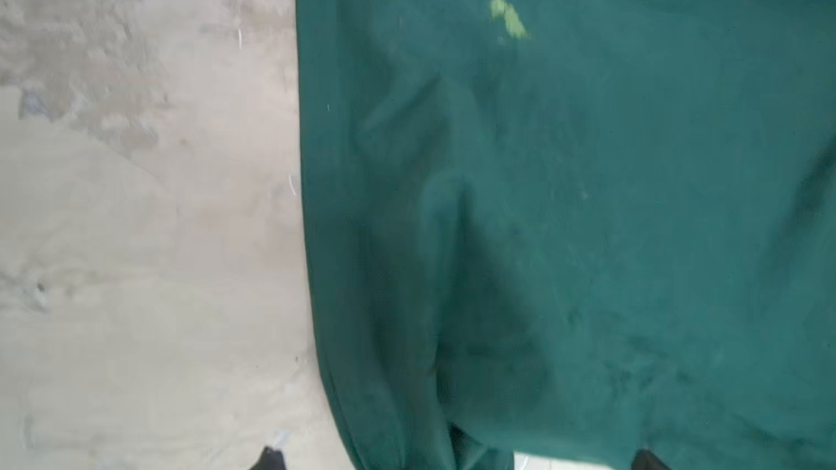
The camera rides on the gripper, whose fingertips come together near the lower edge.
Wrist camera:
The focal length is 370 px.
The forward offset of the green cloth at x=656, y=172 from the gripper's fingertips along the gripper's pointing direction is 16cm.
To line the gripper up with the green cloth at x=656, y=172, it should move 13cm to the right and 3cm up.
